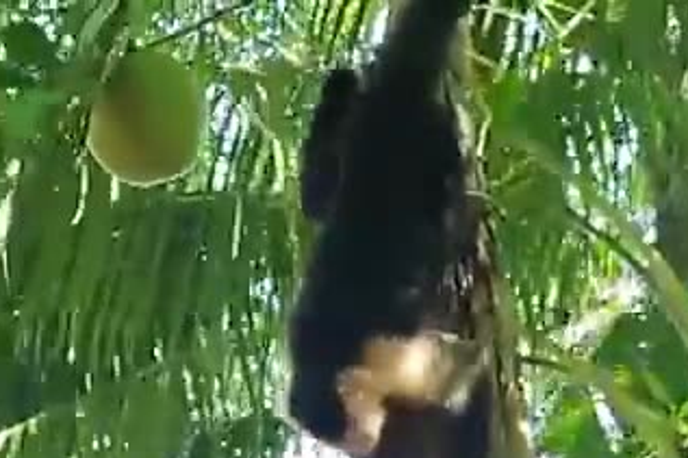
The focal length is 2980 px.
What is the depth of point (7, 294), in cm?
420.8
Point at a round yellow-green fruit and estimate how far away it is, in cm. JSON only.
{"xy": [146, 120], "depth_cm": 300.6}
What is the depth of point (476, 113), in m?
3.269
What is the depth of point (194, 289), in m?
4.283
